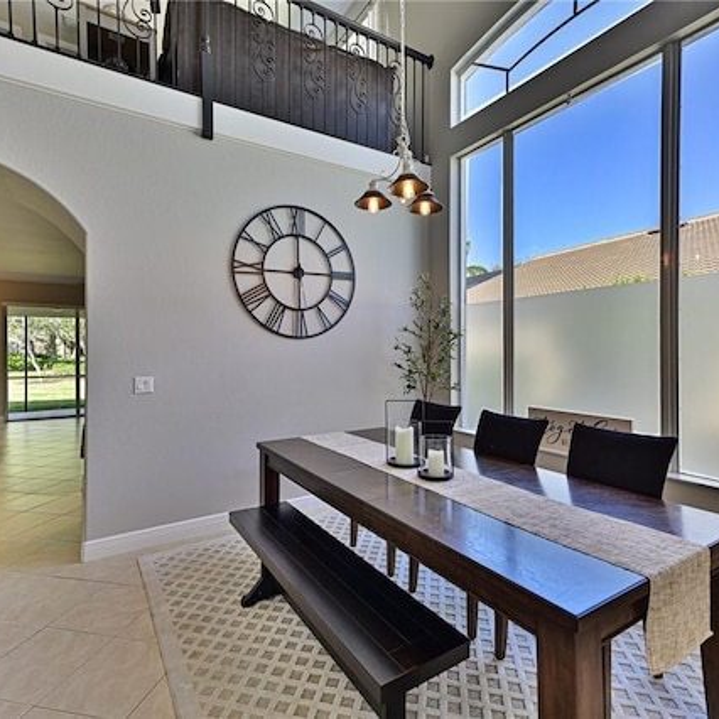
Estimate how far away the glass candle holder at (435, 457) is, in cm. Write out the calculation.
Endpoints: (435, 434), (435, 481)
True size ≈ 21.0 cm
Size in pixels = 481 - 434 = 47 px
Focal length ≈ 450 px
Distance = focal length · true size / size in pixels = 450 · 21.0 / 47 = 201.1 cm
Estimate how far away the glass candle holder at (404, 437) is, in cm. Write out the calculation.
Endpoints: (401, 398), (403, 468)
True size ≈ 34.5 cm
Size in pixels = √((403 - 401)² + (468 - 398)²) = 70 px
Distance = focal length · true size / size in pixels = 450 · 34.5 / 70 = 221.8 cm
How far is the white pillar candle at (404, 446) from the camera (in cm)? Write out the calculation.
Endpoints: (404, 427), (404, 465)
True size ≈ 19.3 cm
Size in pixels = 465 - 427 = 38 px
Distance = focal length · true size / size in pixels = 450 · 19.3 / 38 = 228.6 cm
